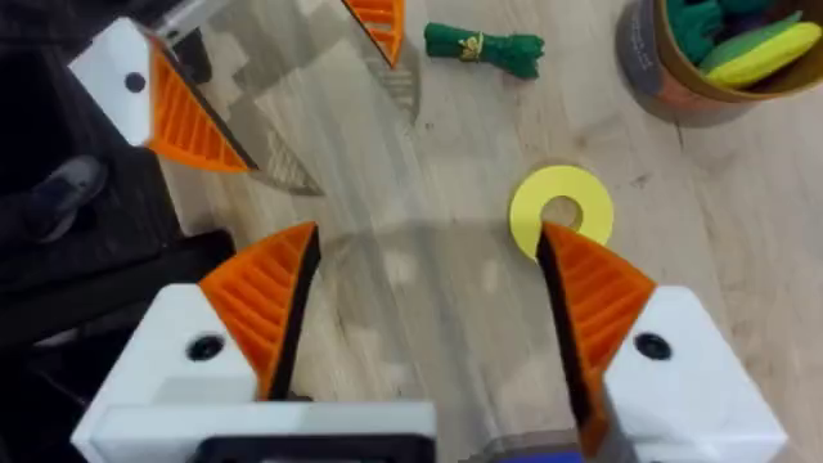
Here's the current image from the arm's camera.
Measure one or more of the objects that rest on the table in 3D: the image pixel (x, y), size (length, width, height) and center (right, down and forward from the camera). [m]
green vegetable bundle: [517, 54]; [0.097, 0.032, 0.028]; [0.060, -0.151, 0.395] m

